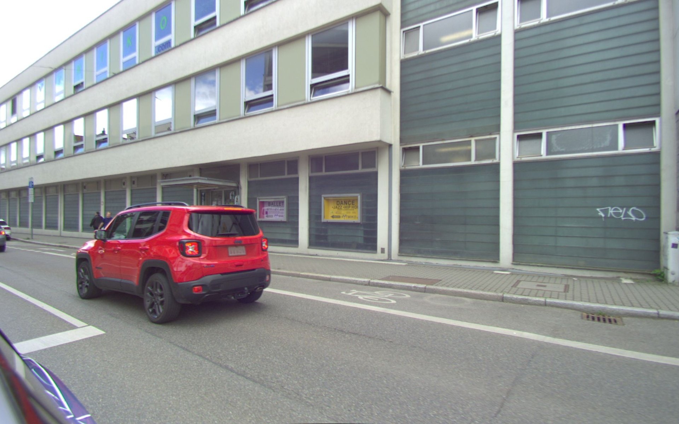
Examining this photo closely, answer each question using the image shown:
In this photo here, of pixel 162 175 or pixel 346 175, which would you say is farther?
pixel 162 175

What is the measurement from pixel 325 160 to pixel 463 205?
514 cm

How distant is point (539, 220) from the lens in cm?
898

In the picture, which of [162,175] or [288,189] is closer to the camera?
[288,189]

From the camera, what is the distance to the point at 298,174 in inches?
532

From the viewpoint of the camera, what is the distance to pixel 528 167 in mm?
9149

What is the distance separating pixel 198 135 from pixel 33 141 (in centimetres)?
2222

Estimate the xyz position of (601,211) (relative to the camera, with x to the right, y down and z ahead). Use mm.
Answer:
(6293, 25, 8315)

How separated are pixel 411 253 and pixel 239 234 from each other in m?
7.28

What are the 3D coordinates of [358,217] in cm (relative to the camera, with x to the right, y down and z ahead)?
(84, 21, 1203)

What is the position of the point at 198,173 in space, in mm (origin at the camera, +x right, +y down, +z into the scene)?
(-6525, -1763, 17023)

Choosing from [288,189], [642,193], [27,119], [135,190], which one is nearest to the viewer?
[642,193]

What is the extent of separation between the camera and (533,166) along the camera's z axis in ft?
29.8

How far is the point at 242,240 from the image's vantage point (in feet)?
15.2

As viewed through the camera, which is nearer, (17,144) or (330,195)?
(330,195)

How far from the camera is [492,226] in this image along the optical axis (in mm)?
9591

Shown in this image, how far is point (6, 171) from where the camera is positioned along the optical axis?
32.3 meters

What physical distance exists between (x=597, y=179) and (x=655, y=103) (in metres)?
1.89

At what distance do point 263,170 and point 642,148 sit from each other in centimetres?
1189

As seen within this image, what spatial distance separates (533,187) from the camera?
906 cm

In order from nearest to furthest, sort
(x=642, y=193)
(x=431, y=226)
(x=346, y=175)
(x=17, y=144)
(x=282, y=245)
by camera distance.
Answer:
(x=282, y=245), (x=642, y=193), (x=431, y=226), (x=346, y=175), (x=17, y=144)

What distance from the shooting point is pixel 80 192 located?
2484cm

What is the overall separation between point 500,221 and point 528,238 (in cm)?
77
